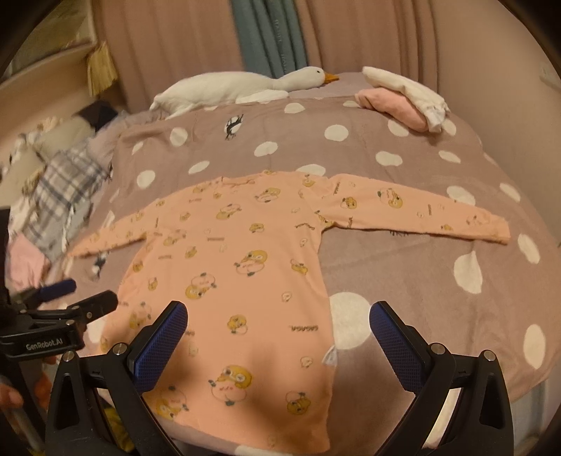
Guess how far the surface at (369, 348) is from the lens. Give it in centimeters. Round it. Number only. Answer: 19
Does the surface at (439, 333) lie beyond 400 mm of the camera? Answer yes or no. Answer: no
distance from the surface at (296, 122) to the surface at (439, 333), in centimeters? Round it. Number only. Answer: 60
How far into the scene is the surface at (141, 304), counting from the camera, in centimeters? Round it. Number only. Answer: 27
